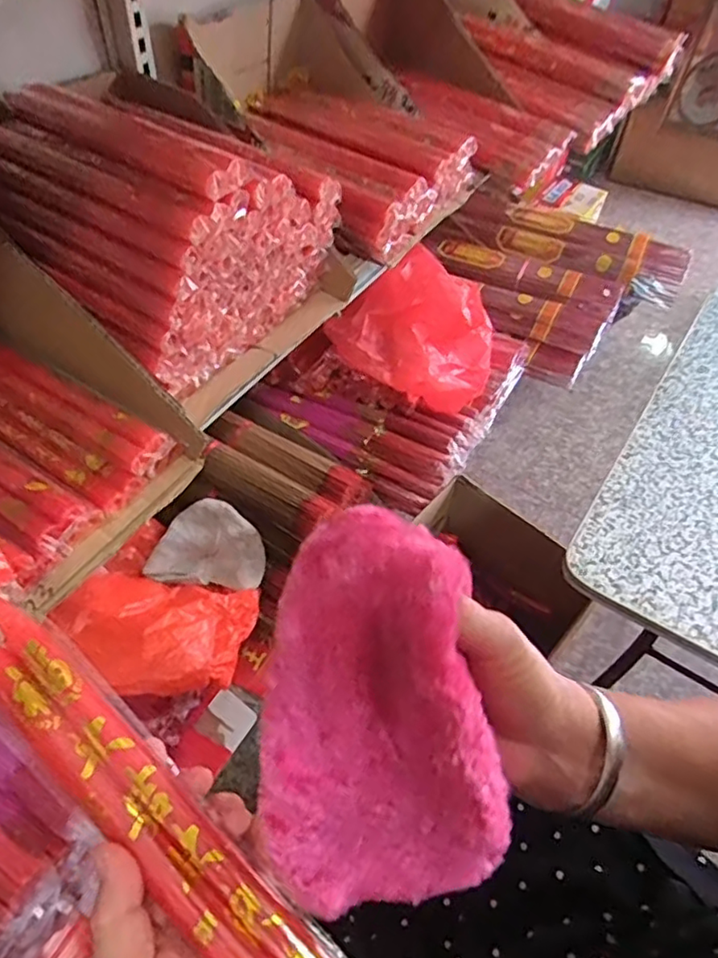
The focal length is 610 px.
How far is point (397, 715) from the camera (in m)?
0.22
